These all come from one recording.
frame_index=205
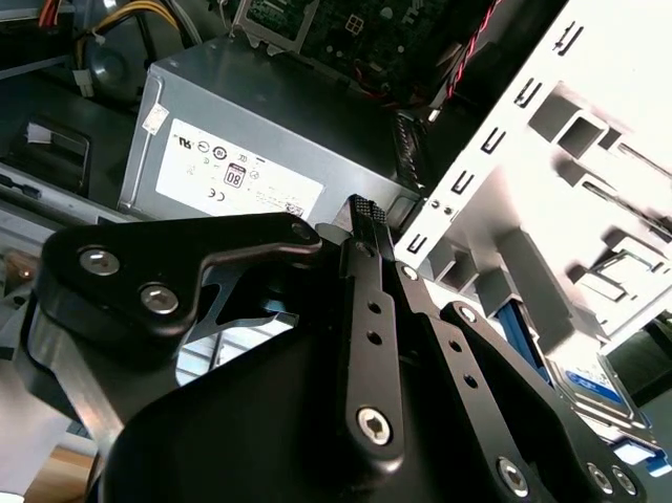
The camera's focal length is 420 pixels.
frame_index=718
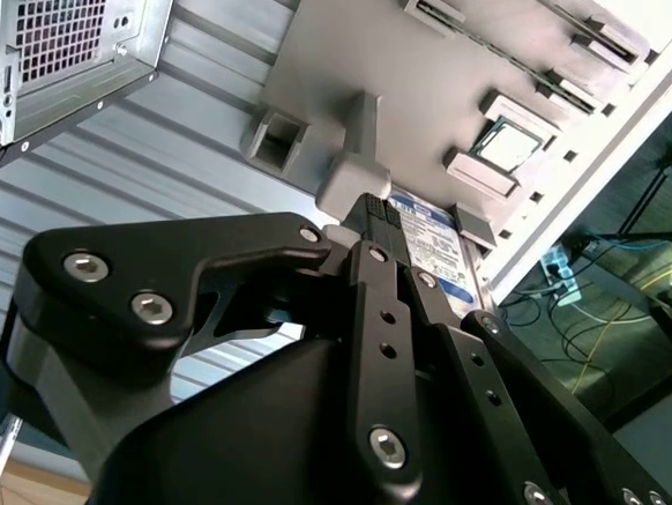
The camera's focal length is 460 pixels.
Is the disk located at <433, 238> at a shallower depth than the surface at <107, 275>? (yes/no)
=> no
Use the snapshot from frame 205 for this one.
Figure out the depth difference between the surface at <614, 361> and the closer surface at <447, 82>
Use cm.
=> 146.6cm
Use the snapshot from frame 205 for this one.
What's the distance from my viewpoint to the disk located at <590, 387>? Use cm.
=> 33.4cm
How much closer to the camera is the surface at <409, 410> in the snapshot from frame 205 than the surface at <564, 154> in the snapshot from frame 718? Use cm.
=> 26.1cm
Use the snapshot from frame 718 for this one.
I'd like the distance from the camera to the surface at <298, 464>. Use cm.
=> 6.4cm
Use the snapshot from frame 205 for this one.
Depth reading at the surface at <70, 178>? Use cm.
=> 21.3cm
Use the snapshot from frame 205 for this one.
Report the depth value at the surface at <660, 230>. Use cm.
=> 36.7cm
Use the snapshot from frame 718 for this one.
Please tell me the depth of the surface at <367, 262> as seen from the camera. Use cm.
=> 11.7cm
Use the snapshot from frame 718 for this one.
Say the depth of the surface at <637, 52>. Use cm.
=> 27.8cm
